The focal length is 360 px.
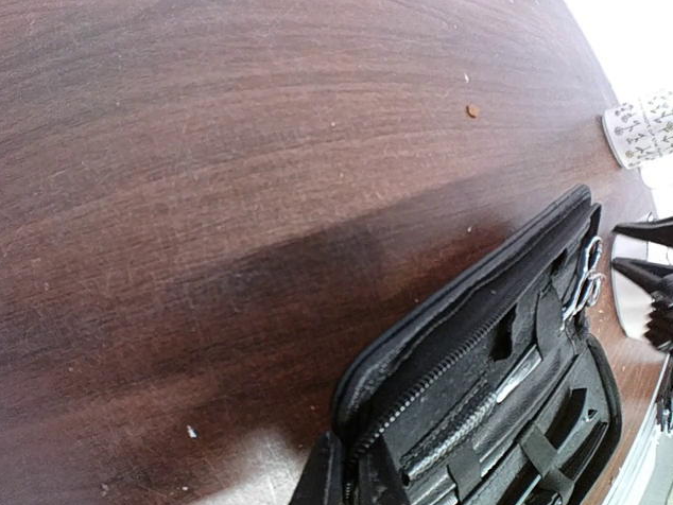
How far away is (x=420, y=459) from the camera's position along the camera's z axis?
119mm

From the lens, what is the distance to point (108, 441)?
0.293 feet

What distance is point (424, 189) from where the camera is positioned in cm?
17.1

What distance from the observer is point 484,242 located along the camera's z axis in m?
0.186

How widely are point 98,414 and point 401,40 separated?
23.8 centimetres

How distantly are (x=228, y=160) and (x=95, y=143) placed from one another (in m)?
0.052

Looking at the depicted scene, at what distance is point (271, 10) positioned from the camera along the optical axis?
5.92 inches

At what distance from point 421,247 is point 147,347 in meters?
0.123

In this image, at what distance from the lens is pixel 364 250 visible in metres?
0.148

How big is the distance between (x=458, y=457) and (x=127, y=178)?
0.581ft

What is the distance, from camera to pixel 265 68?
5.63 inches

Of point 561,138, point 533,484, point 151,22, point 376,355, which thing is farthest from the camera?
point 561,138

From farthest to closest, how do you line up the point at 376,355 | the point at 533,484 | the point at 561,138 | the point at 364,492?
the point at 561,138 > the point at 533,484 > the point at 376,355 > the point at 364,492

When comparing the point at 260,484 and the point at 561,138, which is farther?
the point at 561,138

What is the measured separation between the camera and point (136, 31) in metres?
0.117

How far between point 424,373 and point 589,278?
0.185 meters

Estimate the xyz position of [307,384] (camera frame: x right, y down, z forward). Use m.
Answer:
(-0.011, 0.049, 0.125)

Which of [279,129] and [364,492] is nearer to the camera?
[364,492]

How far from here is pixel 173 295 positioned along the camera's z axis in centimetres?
11.0

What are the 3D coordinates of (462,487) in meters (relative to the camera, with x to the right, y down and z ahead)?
(0.059, 0.111, 0.136)

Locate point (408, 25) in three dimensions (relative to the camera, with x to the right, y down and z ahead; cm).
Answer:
(4.6, -14.8, 19.8)

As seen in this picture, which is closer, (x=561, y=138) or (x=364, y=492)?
(x=364, y=492)

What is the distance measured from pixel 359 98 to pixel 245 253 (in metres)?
0.096
